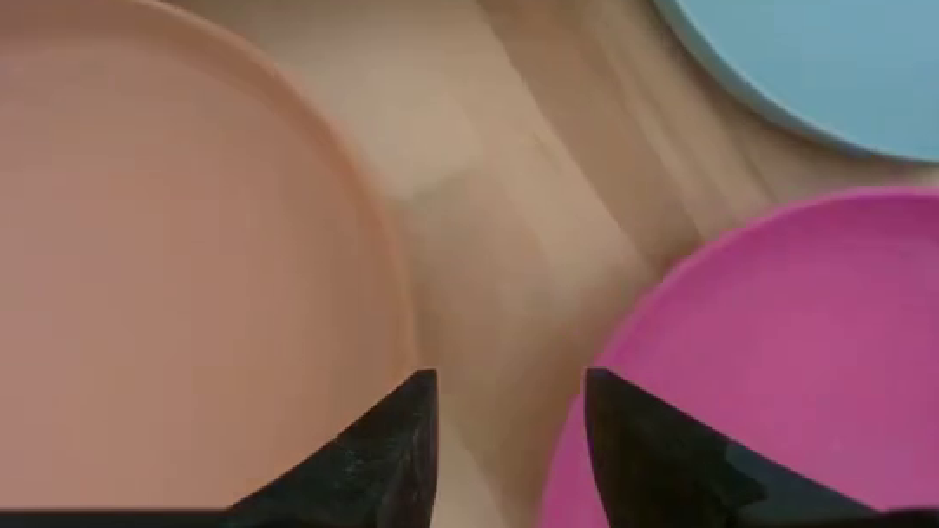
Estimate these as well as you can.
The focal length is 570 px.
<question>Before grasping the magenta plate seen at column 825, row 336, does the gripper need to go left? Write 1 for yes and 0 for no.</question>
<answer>0</answer>
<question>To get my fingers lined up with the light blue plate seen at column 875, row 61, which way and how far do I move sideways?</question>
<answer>right by 4.9 inches</answer>
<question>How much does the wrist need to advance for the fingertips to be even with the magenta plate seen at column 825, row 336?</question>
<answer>2.7 inches</answer>
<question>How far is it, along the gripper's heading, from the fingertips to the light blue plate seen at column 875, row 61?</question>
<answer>4.1 inches</answer>
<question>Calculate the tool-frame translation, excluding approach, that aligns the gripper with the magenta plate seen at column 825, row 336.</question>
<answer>right by 4.1 inches, down by 0.8 inches</answer>
